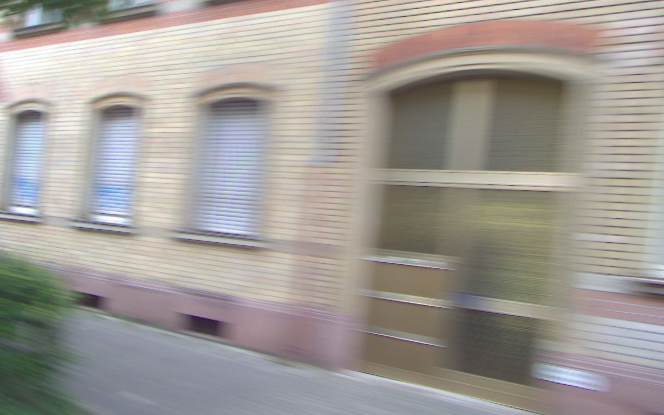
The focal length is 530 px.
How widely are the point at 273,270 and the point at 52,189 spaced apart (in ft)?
15.9

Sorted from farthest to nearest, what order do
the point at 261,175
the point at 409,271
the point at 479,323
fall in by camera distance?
the point at 261,175, the point at 409,271, the point at 479,323

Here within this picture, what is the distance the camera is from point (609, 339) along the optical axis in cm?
525

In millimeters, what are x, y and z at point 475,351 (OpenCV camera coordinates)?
(1565, 1525, 5888)

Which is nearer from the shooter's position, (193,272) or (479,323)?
(479,323)

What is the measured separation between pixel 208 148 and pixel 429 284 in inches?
149

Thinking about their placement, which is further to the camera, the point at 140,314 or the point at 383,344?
the point at 140,314

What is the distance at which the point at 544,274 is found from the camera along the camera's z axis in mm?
5750

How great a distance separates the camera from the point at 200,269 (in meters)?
7.50

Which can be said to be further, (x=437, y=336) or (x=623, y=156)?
(x=437, y=336)

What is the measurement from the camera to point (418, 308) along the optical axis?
6273 mm

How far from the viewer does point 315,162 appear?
6.92 m

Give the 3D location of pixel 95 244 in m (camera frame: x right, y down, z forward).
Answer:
(-3.93, 0.58, 8.54)

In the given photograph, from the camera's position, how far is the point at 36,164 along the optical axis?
9.72 m

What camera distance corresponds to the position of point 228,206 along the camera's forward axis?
762 centimetres

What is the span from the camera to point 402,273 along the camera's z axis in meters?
6.40

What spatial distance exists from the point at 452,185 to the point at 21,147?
823 centimetres

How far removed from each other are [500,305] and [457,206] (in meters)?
1.16

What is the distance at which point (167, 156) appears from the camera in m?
8.04

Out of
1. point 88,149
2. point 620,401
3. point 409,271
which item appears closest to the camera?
point 620,401

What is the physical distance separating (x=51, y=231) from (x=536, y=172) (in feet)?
25.6

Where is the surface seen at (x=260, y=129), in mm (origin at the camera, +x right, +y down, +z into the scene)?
(-1010, -1050, 7575)

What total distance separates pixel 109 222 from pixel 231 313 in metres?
3.17
